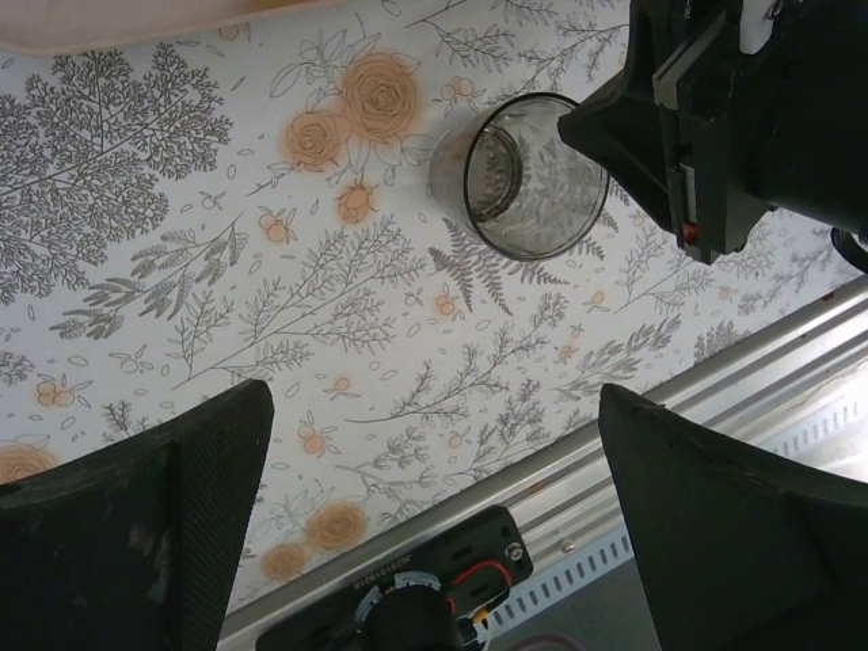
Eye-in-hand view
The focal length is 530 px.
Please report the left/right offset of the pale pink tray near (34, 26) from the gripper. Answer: Left: 6.9 in
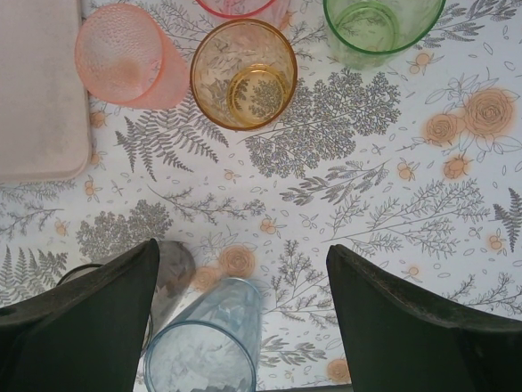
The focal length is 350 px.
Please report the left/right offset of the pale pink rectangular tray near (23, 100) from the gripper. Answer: Left: 10.0 in
